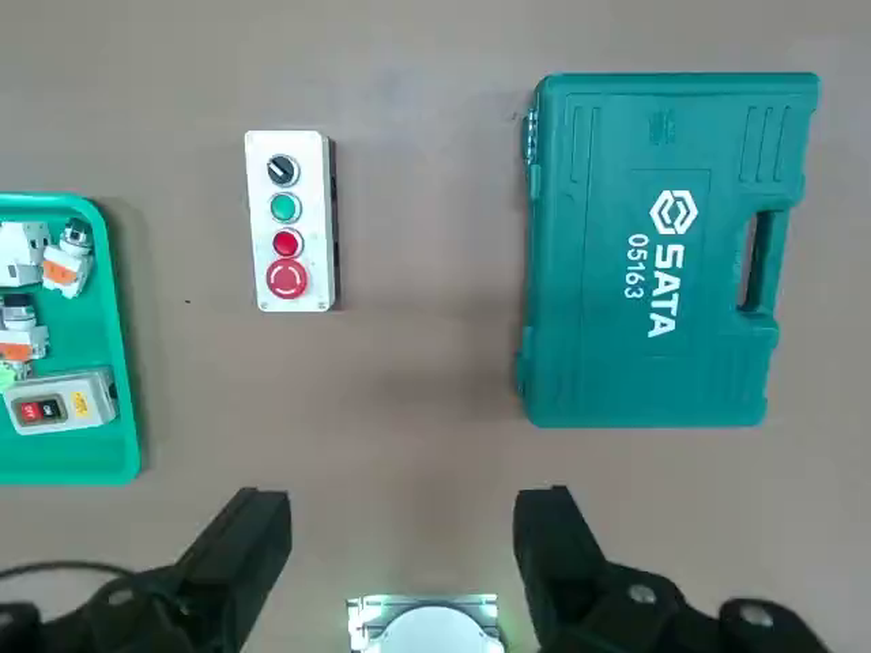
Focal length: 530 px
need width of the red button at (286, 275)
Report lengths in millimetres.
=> approximately 36 mm
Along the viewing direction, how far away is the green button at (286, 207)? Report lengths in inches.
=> approximately 19.2 in
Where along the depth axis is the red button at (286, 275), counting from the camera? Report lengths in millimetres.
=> approximately 494 mm
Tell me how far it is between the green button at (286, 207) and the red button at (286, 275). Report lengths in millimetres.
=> approximately 63 mm
